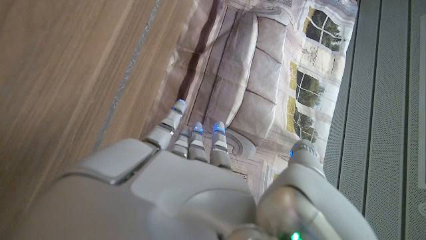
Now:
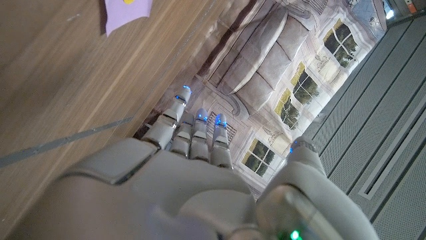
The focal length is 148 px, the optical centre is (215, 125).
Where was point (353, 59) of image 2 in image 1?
[342, 39]
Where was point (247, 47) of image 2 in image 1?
[224, 65]
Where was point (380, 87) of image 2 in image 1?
[366, 62]
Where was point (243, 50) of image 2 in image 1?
[221, 70]
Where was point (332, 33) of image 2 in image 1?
[309, 22]
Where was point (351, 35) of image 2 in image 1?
[328, 17]
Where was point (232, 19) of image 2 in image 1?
[194, 40]
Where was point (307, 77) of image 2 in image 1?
[304, 75]
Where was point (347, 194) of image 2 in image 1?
[405, 192]
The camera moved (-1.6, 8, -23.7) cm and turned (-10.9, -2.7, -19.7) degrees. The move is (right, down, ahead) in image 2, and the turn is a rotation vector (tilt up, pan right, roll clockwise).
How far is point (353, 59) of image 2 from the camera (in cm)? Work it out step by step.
In image 1: (342, 39)
Lens distortion: small, but non-square pixels can throw off triangulation
Depth by eye ≈ 93.8 cm
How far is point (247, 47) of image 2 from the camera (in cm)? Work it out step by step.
In image 1: (224, 65)
Lens distortion: small, but non-square pixels can throw off triangulation
Depth by eye ≈ 75.6 cm
